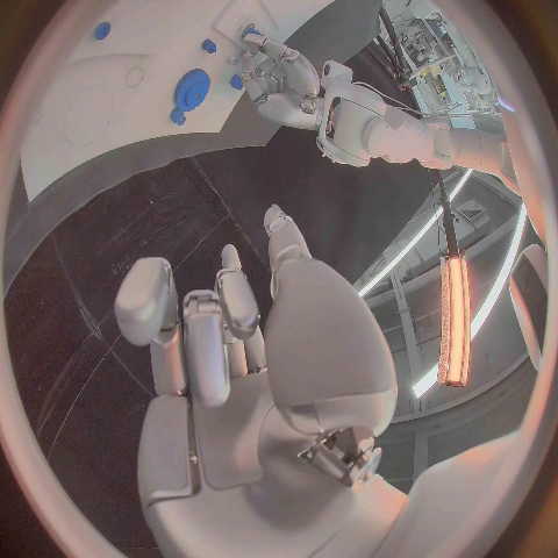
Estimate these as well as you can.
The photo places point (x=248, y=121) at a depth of 374 mm.
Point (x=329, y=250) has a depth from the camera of 1078 mm.
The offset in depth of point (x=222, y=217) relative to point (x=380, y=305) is -1515 mm.
